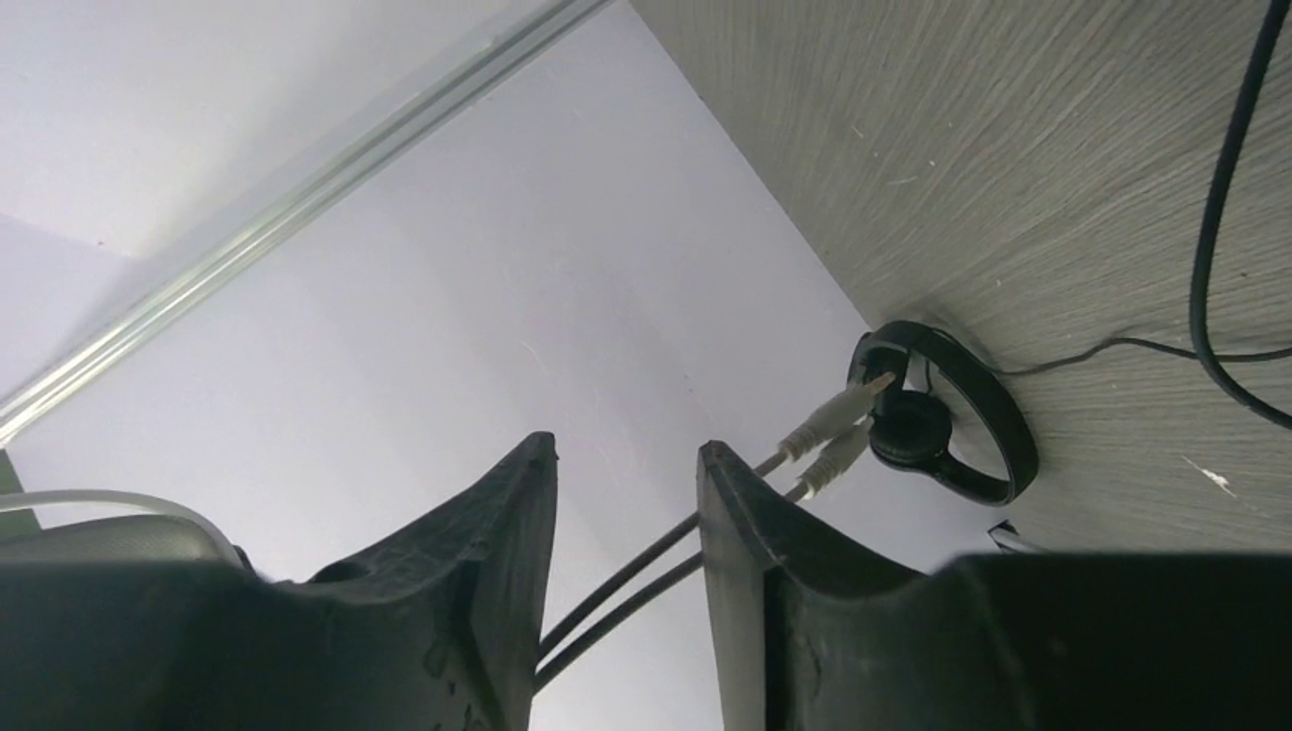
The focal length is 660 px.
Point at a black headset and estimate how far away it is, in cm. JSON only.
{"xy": [913, 418], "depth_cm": 55.2}
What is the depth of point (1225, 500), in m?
0.28
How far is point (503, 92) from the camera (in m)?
0.76
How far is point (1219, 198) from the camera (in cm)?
19.3
